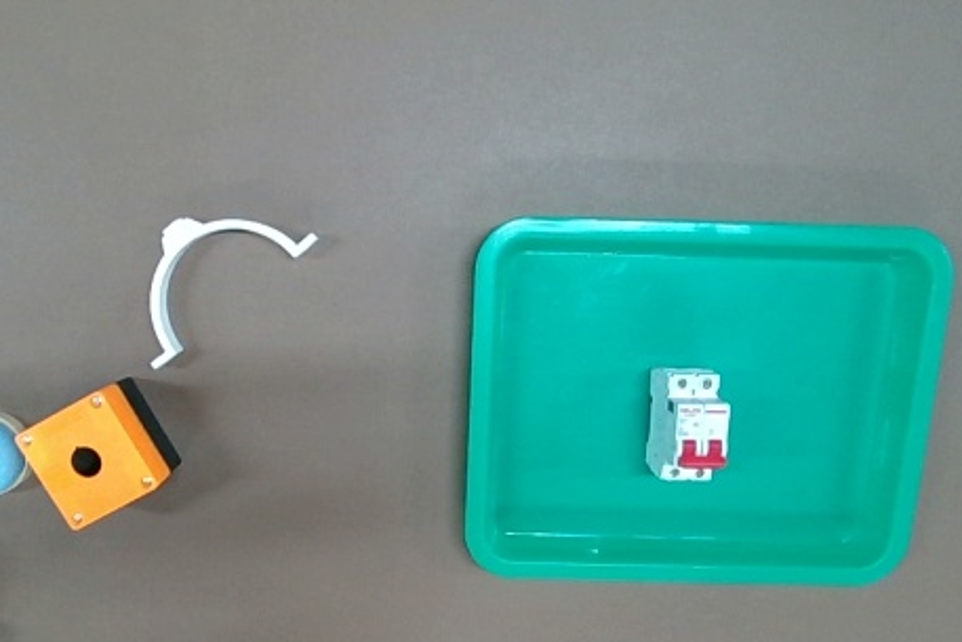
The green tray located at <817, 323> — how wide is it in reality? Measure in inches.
Around 12.8 in, I'd say.

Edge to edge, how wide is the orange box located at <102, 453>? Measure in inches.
Probably around 3.4 in.

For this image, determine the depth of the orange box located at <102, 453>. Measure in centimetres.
Depth: 55.8 cm.

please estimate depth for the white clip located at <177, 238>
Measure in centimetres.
The camera is 57.3 cm from the white clip located at <177, 238>.

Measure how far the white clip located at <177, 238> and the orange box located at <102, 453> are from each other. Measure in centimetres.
It comes to 15.9 cm.

